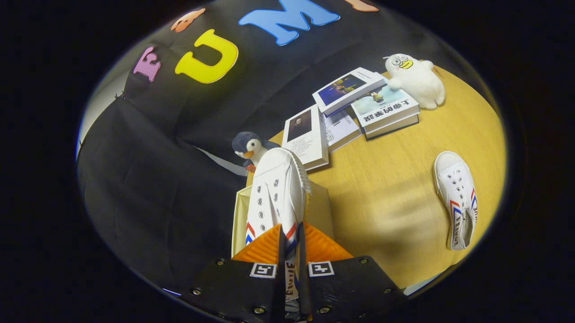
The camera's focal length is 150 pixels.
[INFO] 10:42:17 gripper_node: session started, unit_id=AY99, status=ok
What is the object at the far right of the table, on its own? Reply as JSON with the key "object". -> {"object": "white sneaker"}
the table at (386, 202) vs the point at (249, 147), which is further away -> The point at (249, 147).
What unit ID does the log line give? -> The unit ID in the log line is AY99.
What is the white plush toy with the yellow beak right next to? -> A stack of books
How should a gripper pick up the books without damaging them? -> Grip them gently by the closed covers
